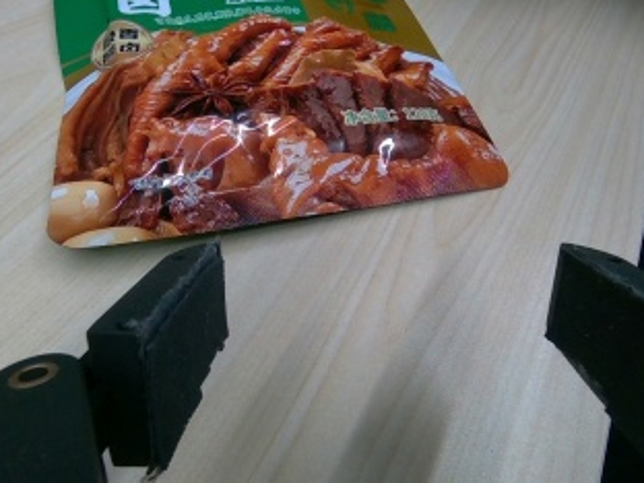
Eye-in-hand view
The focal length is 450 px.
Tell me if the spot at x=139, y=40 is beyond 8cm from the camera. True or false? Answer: True
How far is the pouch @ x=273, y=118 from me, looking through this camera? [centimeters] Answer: 16.5cm
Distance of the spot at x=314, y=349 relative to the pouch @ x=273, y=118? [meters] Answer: 0.085m
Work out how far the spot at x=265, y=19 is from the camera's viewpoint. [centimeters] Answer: 19.5cm
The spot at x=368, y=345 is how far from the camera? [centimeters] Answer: 13.5cm
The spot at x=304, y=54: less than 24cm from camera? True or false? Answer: True
